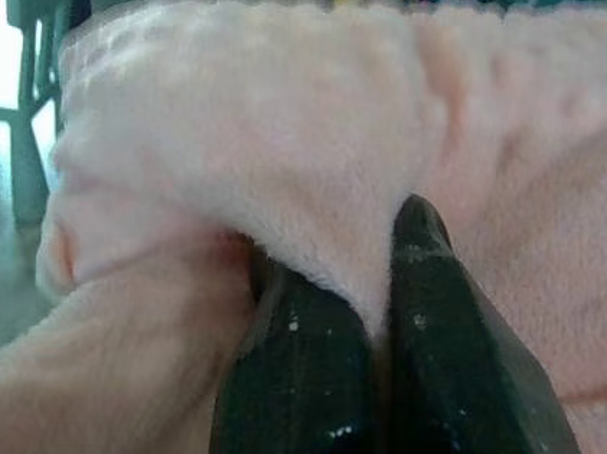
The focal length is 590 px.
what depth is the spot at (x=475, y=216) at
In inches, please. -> Maybe 4.1 in.
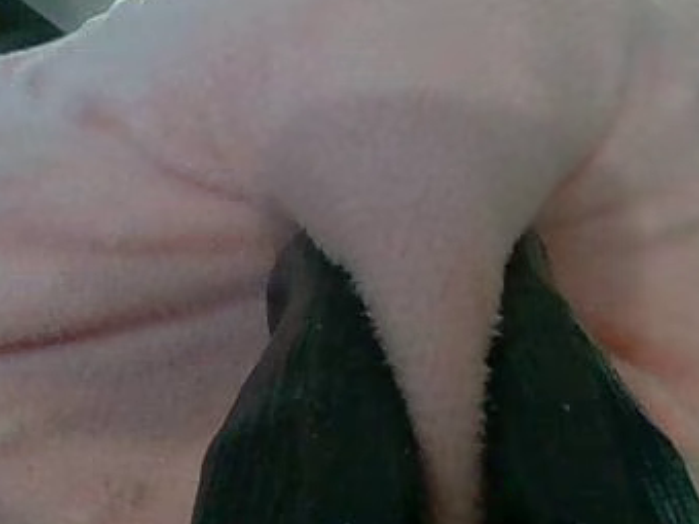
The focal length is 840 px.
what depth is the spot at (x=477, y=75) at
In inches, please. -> Maybe 3.3 in.
